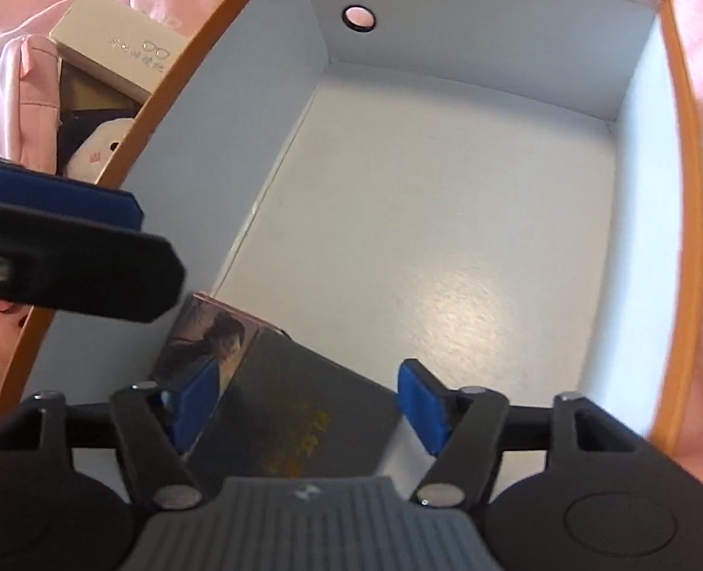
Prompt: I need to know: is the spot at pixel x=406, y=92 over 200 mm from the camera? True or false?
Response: True.

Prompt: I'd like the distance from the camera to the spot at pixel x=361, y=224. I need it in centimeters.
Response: The camera is 25.6 cm from the spot at pixel x=361, y=224.

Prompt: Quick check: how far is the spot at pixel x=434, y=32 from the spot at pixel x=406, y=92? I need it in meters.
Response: Somewhere around 0.048 m.

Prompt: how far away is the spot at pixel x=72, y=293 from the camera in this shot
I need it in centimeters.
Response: 7.6 cm from the camera.

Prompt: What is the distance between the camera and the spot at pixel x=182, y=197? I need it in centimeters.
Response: Approximately 20.3 cm.

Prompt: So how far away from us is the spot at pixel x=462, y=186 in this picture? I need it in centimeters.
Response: Estimated at 25.4 cm.

